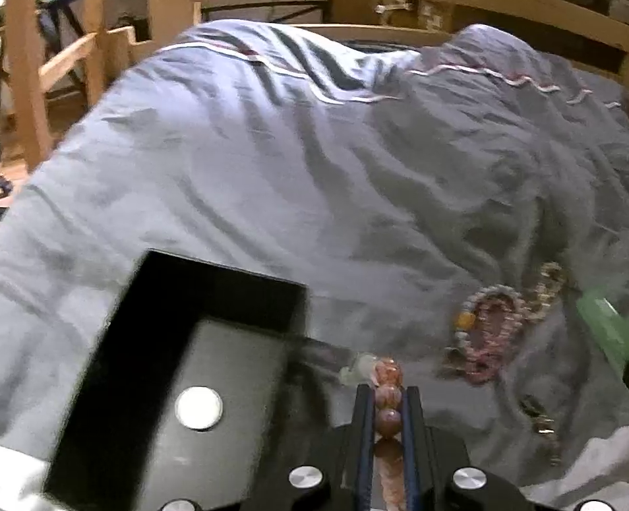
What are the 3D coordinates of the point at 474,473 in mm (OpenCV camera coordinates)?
(32, 45, 71)

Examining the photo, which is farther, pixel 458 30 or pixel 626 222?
pixel 458 30

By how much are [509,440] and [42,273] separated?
0.383 metres

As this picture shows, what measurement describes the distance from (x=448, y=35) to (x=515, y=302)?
2.164 feet

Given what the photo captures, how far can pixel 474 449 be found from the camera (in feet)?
0.759

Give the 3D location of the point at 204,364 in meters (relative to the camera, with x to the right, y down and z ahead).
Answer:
(-0.082, 0.077, 0.282)

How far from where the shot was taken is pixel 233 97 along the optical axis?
1.499 feet

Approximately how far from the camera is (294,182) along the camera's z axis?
40.4 cm

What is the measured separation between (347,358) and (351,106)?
0.371 meters

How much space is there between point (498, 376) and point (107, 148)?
16.32 inches

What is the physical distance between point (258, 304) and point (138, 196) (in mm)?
179

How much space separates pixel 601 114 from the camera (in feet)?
1.552

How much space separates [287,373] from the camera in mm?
228

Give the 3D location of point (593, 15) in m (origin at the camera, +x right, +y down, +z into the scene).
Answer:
(0.585, -0.579, 0.642)

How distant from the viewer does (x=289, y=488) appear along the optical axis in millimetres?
72

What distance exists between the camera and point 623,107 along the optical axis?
538mm

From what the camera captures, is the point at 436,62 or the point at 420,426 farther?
the point at 436,62

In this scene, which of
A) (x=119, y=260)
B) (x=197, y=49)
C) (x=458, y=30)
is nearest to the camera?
(x=119, y=260)

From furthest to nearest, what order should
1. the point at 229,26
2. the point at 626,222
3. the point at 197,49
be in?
1. the point at 229,26
2. the point at 197,49
3. the point at 626,222

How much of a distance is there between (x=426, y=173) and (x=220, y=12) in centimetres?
179.3

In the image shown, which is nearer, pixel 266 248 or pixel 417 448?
pixel 417 448

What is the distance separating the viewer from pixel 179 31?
0.705 metres

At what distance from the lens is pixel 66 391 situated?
245 millimetres
